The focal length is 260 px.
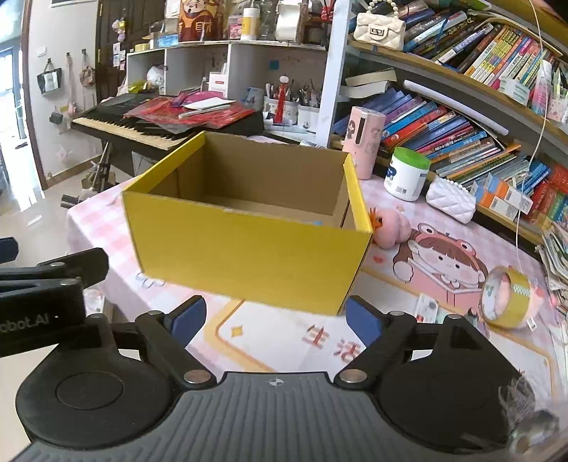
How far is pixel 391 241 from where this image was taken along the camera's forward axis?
0.39 m

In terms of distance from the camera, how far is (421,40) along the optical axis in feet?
1.47

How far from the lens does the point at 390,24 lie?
43.3 cm

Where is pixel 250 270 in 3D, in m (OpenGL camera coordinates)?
(-0.025, -0.034, -0.262)

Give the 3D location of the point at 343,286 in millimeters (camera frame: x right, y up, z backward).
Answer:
(68, -50, -256)

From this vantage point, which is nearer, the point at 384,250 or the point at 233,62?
the point at 384,250

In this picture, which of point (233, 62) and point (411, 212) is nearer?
point (411, 212)

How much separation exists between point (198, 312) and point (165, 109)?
83.1cm

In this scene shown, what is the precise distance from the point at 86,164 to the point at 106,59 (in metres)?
1.04

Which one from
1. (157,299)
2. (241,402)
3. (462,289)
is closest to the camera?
(241,402)

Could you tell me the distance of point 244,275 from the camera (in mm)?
268

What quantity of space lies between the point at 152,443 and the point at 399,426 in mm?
47

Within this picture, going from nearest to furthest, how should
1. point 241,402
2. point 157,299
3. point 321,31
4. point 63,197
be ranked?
point 241,402
point 157,299
point 321,31
point 63,197

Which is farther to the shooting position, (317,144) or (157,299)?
(317,144)

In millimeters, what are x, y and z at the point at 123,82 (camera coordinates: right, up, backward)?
(-1168, 1183, -1539)

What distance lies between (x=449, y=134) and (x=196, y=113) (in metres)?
0.72

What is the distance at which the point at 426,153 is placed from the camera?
0.62 metres

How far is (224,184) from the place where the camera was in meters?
0.45

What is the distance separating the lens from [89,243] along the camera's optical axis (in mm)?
336

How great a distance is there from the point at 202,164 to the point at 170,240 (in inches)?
8.13

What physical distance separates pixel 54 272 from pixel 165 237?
0.18 metres

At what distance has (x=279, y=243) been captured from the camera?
23.5 cm

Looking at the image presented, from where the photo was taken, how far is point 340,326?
10.96 inches
